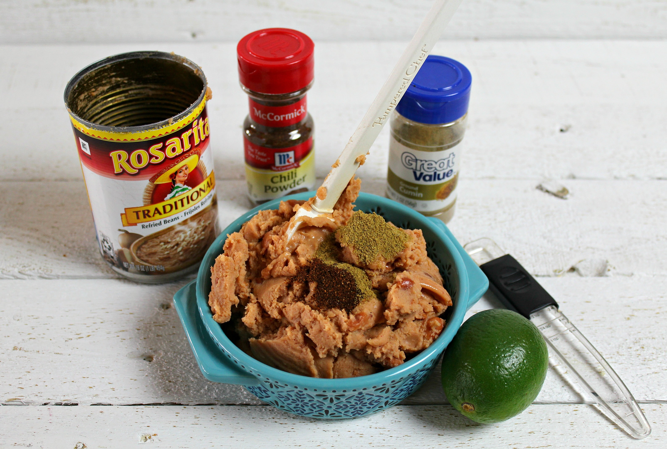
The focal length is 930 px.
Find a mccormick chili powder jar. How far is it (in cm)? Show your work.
Location: (277, 112)
Endpoints: (275, 28), (279, 196)
Size in the image = √((279 - 275)² + (196 - 28)²) = 168 px
Physical size ≈ 9.9 cm
Distance from the camera = focal length × physical size / size in the image = 930 × 9.9 / 168 = 54.8 cm
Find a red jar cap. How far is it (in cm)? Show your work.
Location: (275, 60)
Endpoints: (239, 61), (313, 60)
Size in the image = √((313 - 239)² + (61 - 60)²) = 74 px
Physical size ≈ 4.2 cm
Distance from the camera = focal length × physical size / size in the image = 930 × 4.2 / 74 = 52.8 cm
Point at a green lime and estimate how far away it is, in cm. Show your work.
Location: (494, 366)
Endpoints: (467, 416), (519, 315)
Size in the image = √((519 - 467)² + (416 - 315)²) = 114 px
Physical size ≈ 5.6 cm
Distance from the camera = focal length × physical size / size in the image = 930 × 5.6 / 114 = 45.7 cm
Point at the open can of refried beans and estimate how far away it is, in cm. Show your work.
Location: (147, 161)
Endpoints: (131, 53), (165, 281)
Size in the image = √((165 - 131)² + (281 - 53)²) = 231 px
Physical size ≈ 12.7 cm
Distance from the camera = focal length × physical size / size in the image = 930 × 12.7 / 231 = 51.1 cm
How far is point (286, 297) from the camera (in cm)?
46.6
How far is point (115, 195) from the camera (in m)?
0.493
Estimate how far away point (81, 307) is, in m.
0.532
